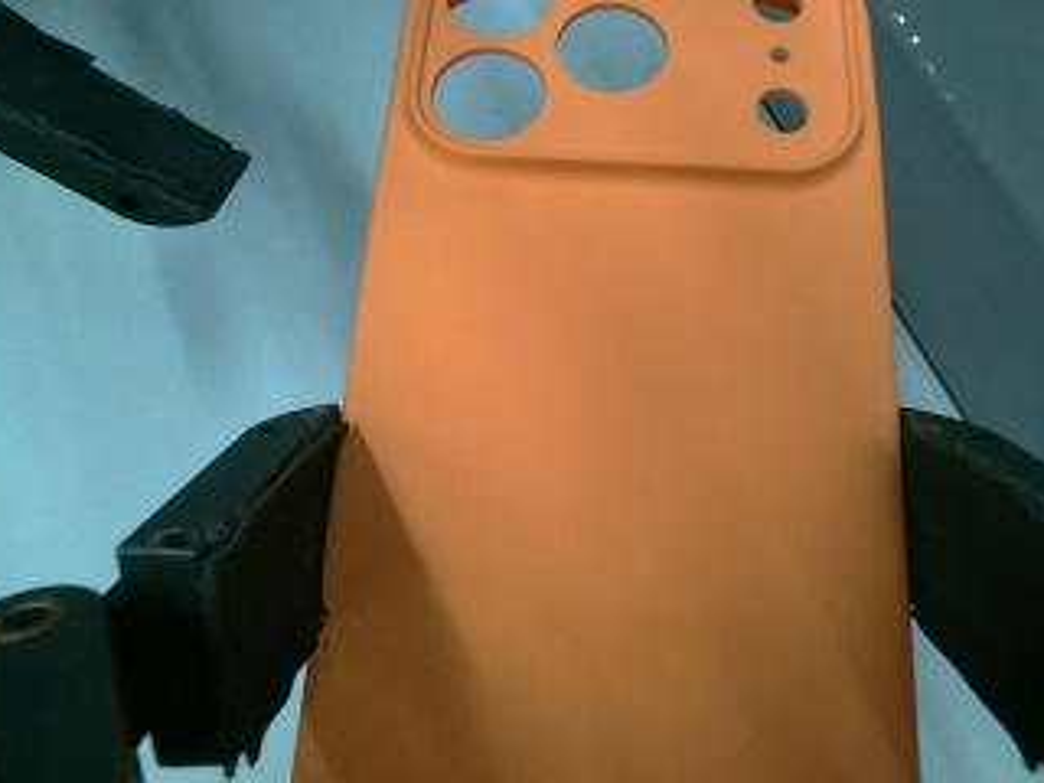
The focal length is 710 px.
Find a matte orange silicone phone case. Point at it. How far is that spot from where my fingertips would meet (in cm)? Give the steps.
Where the fingertips would meet: pixel (596, 432), depth ≈ 11.2 cm
Matte orange silicone phone case: pixel (614, 569), depth ≈ 7.9 cm
Forward = object depth - fingertip depth = 7.9 - 11.2 = -3.3 cm
Right of the fingertips ≈ -0.1 cm
Down from the fingertips ≈ 1.3 cm
Straight-line distance = √(forward² + right² + down²) = √((-3.3)² + (-0.1)² + 1.3²) = 3.5 cm
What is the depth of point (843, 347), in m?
0.083
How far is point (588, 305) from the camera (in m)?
0.086
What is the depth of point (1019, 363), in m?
0.161
